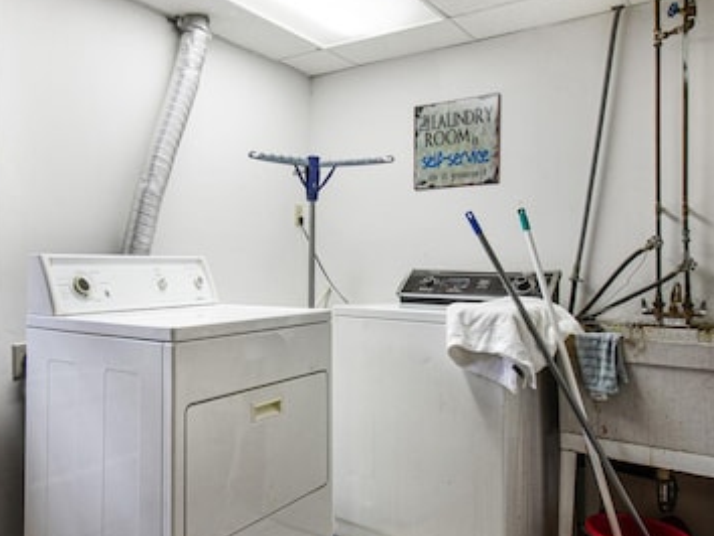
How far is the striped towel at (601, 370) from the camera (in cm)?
213.3
